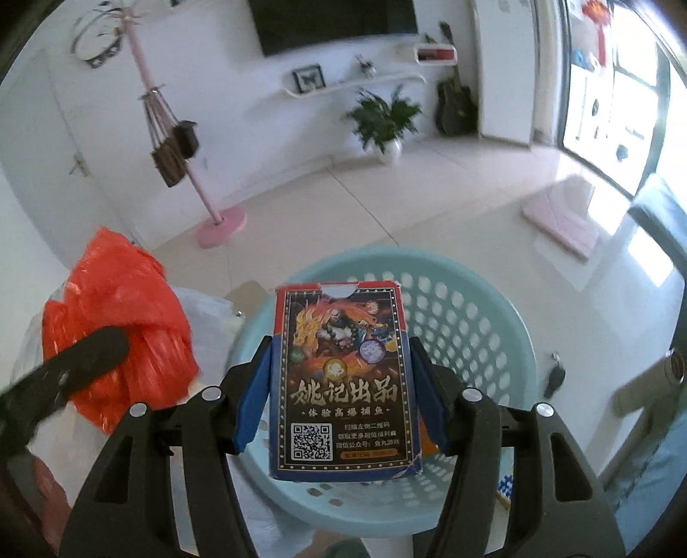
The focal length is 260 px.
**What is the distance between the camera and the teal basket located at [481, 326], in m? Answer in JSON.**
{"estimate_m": 0.22}

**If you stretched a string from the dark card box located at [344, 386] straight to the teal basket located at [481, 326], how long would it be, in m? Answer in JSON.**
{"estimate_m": 0.17}

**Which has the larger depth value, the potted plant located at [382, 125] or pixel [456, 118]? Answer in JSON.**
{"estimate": "pixel [456, 118]"}

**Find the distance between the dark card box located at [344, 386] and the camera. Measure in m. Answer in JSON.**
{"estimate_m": 0.10}

